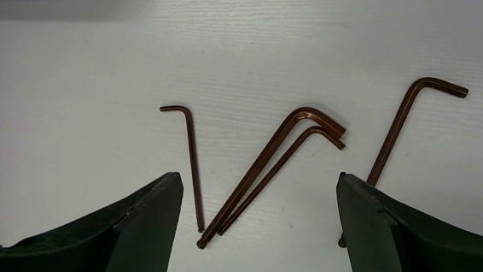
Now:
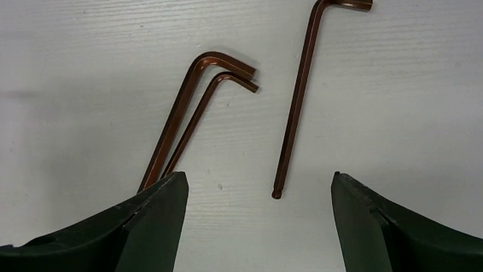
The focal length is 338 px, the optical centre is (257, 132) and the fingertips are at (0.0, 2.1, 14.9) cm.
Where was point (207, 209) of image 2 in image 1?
[275, 242]
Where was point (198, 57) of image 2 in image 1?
[296, 110]
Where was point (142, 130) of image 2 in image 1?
[232, 161]
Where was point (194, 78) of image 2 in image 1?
[289, 127]
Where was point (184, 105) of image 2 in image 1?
[275, 148]
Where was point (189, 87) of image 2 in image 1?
[283, 134]
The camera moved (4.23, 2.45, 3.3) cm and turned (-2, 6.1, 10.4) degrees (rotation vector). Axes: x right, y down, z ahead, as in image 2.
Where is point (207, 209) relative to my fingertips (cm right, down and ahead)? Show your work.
Match in image 1: (275, 242)
Lens distortion: small
Corrected for the turn = (275, 242) rotated by (2, -6.1, -10.4) degrees = (257, 227)
Parallax in x = 257 - 207 = 50 px
Pixels from centre = 257 - 257 = 0 px
Depth = (focal length × move right - pixels from centre × move ahead) / parallax = (338 × 4.23 - 0 × 3.3) / 50 = (1429.74 - 0) / 50 = 1429.74 / 50 = 28.6 cm
Right of the camera = (x - centre x) × depth / focal length = (207 - 257) × 28.6 / 338 = -4.2 cm
Down from the camera = (y - centre y) × depth / focal length = (209 - 132) × 28.6 / 338 = 6.5 cm
Offset = (right, down, depth) - fingertips = (-4.2, 6.5, 28.6) - (0.0, 2.1, 14.9) = (-4.2, 4.4, 13.7) cm
If I closed now, would that point be between the fingertips? no
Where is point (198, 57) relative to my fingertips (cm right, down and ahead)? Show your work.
Match in image 1: (296, 110)
Lens distortion: small
Corrected for the turn = (296, 110) rotated by (2, -6.1, -10.4) degrees = (254, 95)
Parallax in x = 254 - 198 = 56 px
Pixels from centre = 254 - 257 = -3 px
Depth = (focal length × move right - pixels from centre × move ahead) / parallax = (338 × 4.23 - (-3) × 3.3) / 56 = (1429.74 - (-9.9)) / 56 = 1439.64 / 56 = 25.7 cm
Right of the camera = (x - centre x) × depth / focal length = (198 - 257) × 25.7 / 338 = -4.5 cm
Down from the camera = (y - centre y) × depth / focal length = (57 - 132) × 25.7 / 338 = -5.7 cm
Offset = (right, down, depth) - fingertips = (-4.5, -5.7, 25.7) - (0.0, 2.1, 14.9) = (-4.5, -7.8, 10.8) cm
If I closed now, would that point be between the fingertips? no
